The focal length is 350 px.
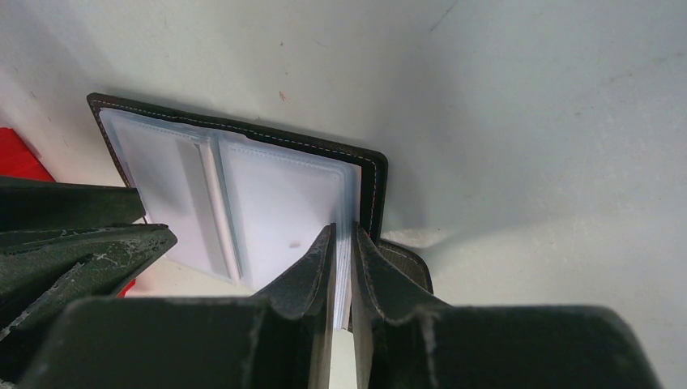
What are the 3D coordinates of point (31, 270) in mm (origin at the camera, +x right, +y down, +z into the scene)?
(-123, 29, 134)

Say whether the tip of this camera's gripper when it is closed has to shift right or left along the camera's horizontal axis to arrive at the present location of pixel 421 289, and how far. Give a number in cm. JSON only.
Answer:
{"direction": "right", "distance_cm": 1.9}

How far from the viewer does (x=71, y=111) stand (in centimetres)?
20.2

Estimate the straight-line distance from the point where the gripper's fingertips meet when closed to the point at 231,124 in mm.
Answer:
67

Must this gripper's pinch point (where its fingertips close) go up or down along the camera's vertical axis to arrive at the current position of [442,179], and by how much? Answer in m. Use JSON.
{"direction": "up", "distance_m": 0.022}

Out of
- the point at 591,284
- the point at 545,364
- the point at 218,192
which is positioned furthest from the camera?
the point at 218,192

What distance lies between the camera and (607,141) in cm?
9.8

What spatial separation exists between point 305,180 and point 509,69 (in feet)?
0.273

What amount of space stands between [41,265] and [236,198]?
7.9 centimetres

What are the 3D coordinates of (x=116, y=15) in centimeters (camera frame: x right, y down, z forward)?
(-9.9, -7.7, 14.9)

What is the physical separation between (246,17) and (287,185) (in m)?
0.065

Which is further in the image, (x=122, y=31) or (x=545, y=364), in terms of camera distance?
(x=122, y=31)

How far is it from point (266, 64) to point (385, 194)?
67mm

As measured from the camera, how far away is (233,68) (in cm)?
13.8

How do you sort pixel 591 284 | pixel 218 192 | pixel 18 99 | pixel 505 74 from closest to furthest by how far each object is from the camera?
pixel 505 74, pixel 591 284, pixel 218 192, pixel 18 99

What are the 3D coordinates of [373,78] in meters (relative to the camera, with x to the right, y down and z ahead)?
(0.009, -0.039, 0.116)

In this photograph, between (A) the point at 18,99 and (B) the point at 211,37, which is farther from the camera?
(A) the point at 18,99

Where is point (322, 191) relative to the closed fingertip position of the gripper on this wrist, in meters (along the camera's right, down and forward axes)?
(-0.008, -0.018, -0.006)

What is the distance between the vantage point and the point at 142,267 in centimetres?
16.8

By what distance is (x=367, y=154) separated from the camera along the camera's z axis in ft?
0.426

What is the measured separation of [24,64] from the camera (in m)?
0.197

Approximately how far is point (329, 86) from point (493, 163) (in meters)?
0.062

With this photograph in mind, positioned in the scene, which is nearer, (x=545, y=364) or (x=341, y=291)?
(x=545, y=364)

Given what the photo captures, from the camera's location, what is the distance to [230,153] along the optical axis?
153 millimetres

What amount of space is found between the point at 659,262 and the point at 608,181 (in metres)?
0.033

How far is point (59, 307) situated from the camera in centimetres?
14.7

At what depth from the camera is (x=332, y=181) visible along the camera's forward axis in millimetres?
139
